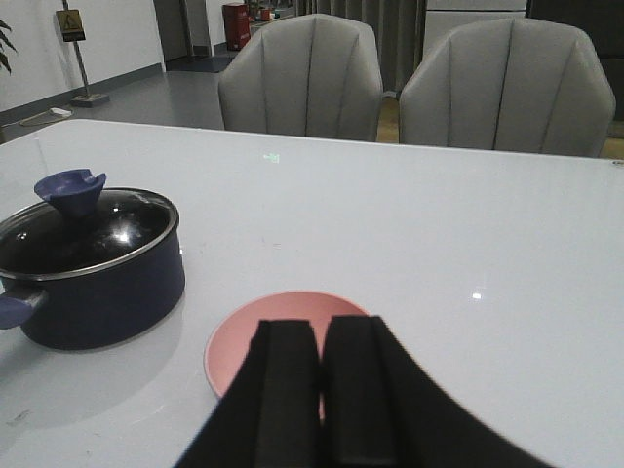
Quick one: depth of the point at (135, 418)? About 37.6 cm
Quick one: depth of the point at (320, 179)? About 77.1 cm
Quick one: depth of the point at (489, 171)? About 77.8 cm
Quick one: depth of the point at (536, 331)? About 44.8 cm
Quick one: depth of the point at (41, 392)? About 40.2 cm
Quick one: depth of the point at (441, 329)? About 45.4 cm
